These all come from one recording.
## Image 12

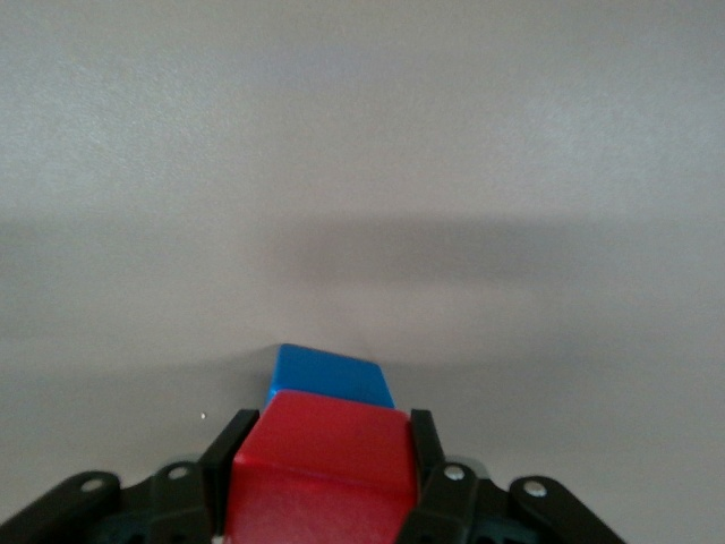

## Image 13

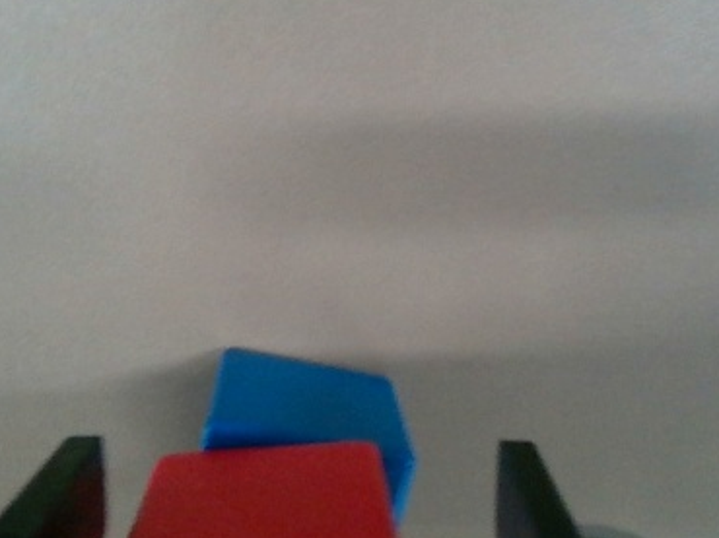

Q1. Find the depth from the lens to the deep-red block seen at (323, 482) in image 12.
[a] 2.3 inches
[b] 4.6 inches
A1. [b] 4.6 inches

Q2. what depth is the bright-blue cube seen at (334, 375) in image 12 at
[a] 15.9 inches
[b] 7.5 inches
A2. [b] 7.5 inches

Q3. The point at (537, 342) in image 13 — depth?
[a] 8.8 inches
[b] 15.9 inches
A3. [a] 8.8 inches

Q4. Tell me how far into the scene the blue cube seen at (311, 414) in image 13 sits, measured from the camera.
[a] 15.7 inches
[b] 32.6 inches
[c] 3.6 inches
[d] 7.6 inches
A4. [d] 7.6 inches

